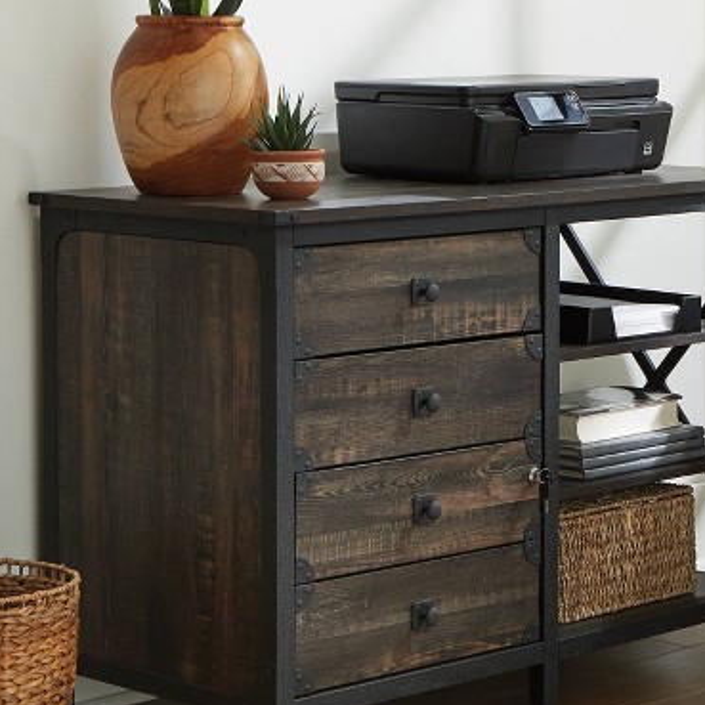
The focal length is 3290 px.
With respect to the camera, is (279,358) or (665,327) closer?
(279,358)

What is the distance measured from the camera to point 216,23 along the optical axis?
15.1 ft

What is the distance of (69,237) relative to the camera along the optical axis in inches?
186

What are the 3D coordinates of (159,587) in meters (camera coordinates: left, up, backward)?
(0.27, -0.33, -4.59)

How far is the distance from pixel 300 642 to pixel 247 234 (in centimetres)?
55

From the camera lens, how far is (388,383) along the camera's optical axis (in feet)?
14.6

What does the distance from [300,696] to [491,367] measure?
1.91 ft

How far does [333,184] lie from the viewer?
4.86m

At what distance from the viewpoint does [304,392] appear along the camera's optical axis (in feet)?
14.1

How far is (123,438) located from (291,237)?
1.78ft

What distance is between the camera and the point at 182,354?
4463mm

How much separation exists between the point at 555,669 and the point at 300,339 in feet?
2.73

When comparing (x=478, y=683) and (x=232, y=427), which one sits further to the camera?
(x=478, y=683)

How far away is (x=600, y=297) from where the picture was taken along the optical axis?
5.34 meters

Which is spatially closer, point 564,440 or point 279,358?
point 279,358

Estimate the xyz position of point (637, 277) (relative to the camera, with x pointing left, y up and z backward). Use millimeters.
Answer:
(-530, 139, -6112)

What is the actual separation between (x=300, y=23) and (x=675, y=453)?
910mm

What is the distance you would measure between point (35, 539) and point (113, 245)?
515mm

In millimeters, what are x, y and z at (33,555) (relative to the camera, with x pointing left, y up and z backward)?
(471, -299, -4874)

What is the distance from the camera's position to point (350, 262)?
14.3ft

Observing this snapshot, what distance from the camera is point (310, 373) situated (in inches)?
170
